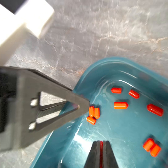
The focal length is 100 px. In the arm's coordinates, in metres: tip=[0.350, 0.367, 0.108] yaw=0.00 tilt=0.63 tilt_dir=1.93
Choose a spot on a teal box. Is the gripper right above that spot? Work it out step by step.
Teal box: at (127, 127)
Going straight down, the gripper lands at: (112, 126)
Offset right in the picture ≈ 0.026 m
Offset up in the picture ≈ 0.001 m
Picture right, in the arm's axes = (cos(yaw), sin(yaw)) = (cos(0.00), sin(0.00)) = (1.000, 0.000)
Picture up, in the arm's axes = (-sin(yaw), cos(yaw)) = (0.000, 1.000)
Move = offset right × picture right + offset up × picture up = 0.026 × (1.000, 0.000) + 0.001 × (0.000, 1.000) = (0.026, 0.001) m
New position = tip + move = (0.350, 0.367) + (0.026, 0.001) = (0.376, 0.368) m
Distance to move = √(0.026² + 0.001²) = 0.026 m
Lined up (within 0.02 m)? 0.026 ≥ 0.02, so no
